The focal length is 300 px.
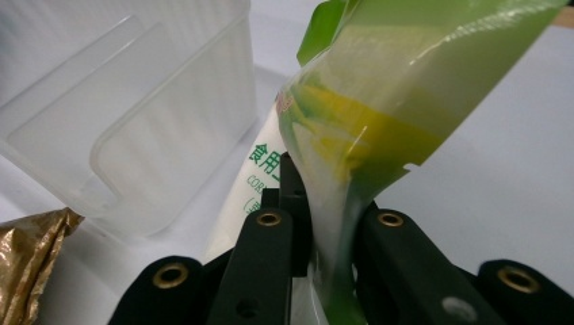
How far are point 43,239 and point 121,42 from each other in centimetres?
14.5

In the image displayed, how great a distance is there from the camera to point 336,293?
7.8cm

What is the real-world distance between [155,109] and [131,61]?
0.11m

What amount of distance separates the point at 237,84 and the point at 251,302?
150mm

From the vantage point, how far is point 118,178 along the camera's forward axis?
12.9cm

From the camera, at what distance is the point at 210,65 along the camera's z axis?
14.9cm

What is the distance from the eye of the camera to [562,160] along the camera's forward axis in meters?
0.19

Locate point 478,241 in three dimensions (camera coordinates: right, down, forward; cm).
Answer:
(11.0, 4.5, 16.7)

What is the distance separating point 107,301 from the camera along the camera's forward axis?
0.17 m

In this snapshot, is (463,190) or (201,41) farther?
(201,41)

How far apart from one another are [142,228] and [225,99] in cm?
8.9

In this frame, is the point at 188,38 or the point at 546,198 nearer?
the point at 546,198

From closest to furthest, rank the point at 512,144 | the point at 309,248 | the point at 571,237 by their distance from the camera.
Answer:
the point at 309,248 → the point at 571,237 → the point at 512,144

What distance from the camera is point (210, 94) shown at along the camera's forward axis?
0.16m

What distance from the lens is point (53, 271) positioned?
0.589 ft

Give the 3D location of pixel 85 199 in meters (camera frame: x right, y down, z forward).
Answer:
(-0.140, 0.026, 0.204)

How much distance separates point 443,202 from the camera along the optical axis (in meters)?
0.18

